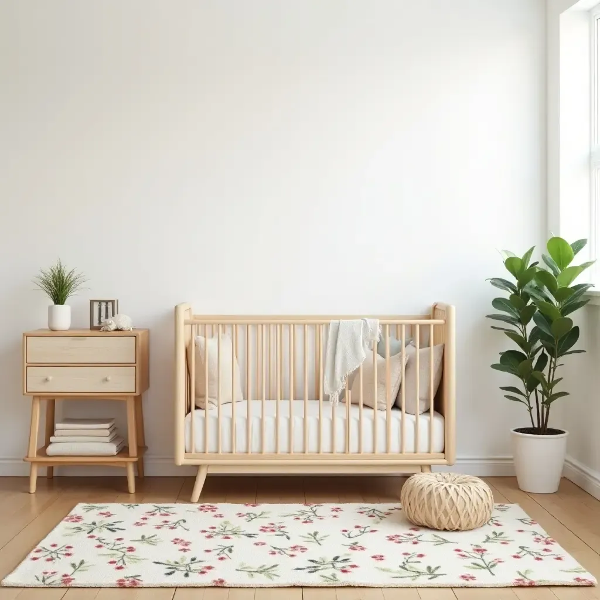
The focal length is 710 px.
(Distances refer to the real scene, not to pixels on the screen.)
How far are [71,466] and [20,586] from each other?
137cm

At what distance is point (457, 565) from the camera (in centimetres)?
230

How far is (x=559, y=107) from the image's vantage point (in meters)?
3.43

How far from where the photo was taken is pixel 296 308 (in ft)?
11.6

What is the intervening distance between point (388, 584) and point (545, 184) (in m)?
2.23

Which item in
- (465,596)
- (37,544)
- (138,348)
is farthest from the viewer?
(138,348)

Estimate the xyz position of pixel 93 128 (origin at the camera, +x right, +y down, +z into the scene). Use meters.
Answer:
(-1.01, -0.84, 3.50)

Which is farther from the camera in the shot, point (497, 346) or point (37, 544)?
point (497, 346)

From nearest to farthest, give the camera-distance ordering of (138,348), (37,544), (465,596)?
(465,596) → (37,544) → (138,348)

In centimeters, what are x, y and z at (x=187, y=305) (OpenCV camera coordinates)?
(-51, 3, 325)

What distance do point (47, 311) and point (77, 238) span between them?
1.26 feet

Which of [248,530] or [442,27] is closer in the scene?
[248,530]

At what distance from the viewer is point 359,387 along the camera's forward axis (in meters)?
3.26

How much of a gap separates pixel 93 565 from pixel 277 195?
6.30ft

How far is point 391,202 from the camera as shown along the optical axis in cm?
354

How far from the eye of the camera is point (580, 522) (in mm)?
2771

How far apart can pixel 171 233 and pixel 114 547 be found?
159 cm

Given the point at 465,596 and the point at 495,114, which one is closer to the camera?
the point at 465,596

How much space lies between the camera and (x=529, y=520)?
2.76 m

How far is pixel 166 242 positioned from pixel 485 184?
161 centimetres

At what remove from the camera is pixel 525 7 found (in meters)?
3.54

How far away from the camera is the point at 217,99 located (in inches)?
138

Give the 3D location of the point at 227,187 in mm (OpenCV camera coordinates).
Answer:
(-357, -553, 3516)
